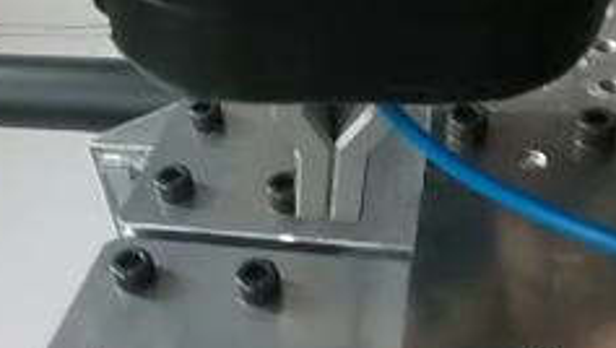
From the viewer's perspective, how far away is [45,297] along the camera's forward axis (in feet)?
4.003

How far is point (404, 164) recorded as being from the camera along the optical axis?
20.3 cm

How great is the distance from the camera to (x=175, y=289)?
178 millimetres

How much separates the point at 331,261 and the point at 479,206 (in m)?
0.036

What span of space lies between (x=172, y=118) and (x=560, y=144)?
0.349 ft

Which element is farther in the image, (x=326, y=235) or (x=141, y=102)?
(x=141, y=102)

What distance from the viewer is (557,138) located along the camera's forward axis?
0.199m

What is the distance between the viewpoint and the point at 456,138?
0.201 m

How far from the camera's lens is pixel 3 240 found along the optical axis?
1.323 m

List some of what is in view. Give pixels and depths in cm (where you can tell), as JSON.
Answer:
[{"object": "blue cable", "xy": [596, 232]}, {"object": "bolted plate", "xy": [323, 333], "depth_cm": 16.5}]

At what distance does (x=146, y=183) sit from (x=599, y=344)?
115 mm

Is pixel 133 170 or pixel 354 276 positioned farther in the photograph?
pixel 133 170

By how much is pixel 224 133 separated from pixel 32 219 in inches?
48.51

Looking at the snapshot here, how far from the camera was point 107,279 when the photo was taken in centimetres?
18.2

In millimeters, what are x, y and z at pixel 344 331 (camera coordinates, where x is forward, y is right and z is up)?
(165, 8, -33)

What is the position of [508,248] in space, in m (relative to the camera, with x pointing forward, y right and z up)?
(0.173, 0.043, -0.016)

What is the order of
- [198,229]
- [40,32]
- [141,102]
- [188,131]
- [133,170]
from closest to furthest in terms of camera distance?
[198,229], [188,131], [133,170], [141,102], [40,32]

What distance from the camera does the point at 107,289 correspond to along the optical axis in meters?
0.179
